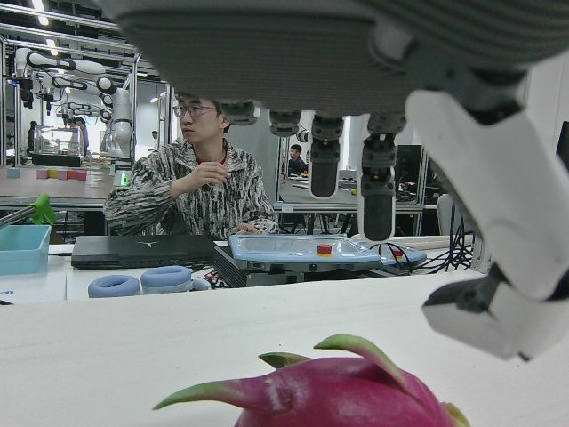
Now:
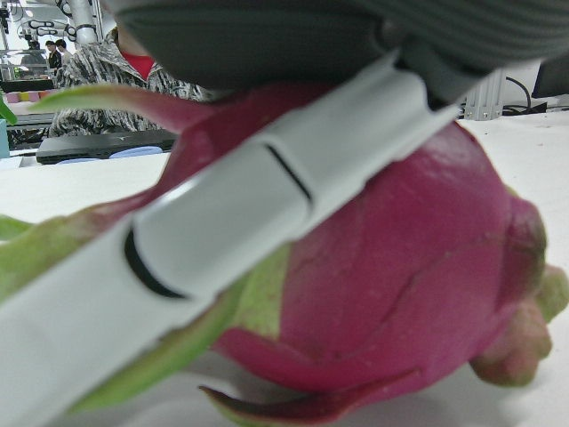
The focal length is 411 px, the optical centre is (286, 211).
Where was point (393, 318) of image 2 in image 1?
out of view
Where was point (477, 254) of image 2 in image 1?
out of view
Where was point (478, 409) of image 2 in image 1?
out of view
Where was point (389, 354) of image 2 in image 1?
out of view
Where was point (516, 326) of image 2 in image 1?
out of view
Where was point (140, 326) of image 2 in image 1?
out of view
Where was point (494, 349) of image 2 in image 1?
out of view
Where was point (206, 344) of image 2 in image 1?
out of view
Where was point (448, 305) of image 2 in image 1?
out of view
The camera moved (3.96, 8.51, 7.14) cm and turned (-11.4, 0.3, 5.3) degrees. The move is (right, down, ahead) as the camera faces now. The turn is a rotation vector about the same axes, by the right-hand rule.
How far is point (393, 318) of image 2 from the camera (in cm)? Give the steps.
Same point in image 1: out of view, so can't triangulate
Depth ~ 8.9 cm
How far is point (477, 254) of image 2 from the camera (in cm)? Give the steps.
Same point in image 1: out of view, so can't triangulate
Depth ~ 9.2 cm
